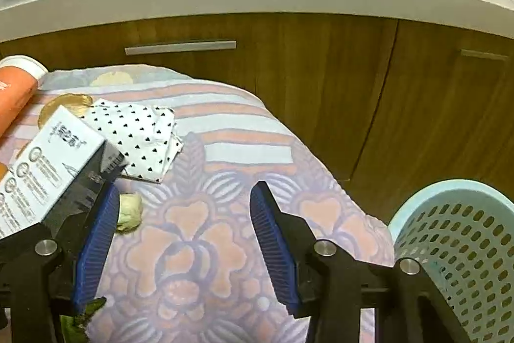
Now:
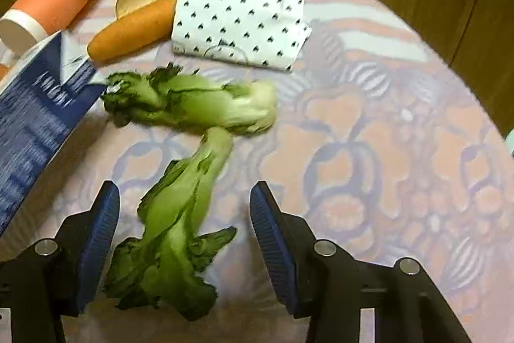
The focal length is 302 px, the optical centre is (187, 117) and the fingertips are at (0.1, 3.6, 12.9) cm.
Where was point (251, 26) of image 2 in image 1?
[129, 147]
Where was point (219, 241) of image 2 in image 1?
[95, 306]
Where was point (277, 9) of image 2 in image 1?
[150, 133]
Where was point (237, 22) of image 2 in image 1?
[120, 143]
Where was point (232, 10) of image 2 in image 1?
[117, 133]
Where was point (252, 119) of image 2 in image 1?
[120, 222]
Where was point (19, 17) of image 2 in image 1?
out of view
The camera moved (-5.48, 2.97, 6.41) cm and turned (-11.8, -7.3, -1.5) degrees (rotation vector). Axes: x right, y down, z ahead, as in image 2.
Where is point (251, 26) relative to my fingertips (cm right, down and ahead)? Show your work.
Same point in image 1: (129, 147)
Lens distortion: small
With the camera's turn undone = (129, 147) rotated by (11.8, 7.3, 1.5) degrees = (168, 84)
Shift in x = 168 - 251 = -83 px
Pixels from centre = 168 - 187 = -19 px
Depth = (focal length · move right - pixels from centre · move ahead) / shift = (302 · (-5.48) - (-19) · 6.41) / (-83) = (-1654.96 - (-121.79)) / (-83) = -1533.17 / (-83) = 18.5 cm
Right of the camera ≈ 4.1 cm
Down from the camera ≈ -5.8 cm
Offset = (right, down, depth) - fingertips = (4.1, -5.8, 18.5) - (0.1, 3.6, 12.9) = (4.0, -9.4, 5.6) cm
Between the fingers? no
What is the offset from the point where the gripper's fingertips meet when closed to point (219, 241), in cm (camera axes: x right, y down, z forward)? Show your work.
Same point in image 1: (95, 306)
Lens distortion: too large to triangulate
Estimated depth ≈ 12.6 cm
Right of the camera ≈ 1.4 cm
Down from the camera ≈ 5.5 cm
Offset = (right, down, depth) - fingertips = (1.4, 5.5, 12.6) - (0.1, 3.6, 12.9) = (1.3, 1.9, -0.3) cm
Between the fingers? maybe
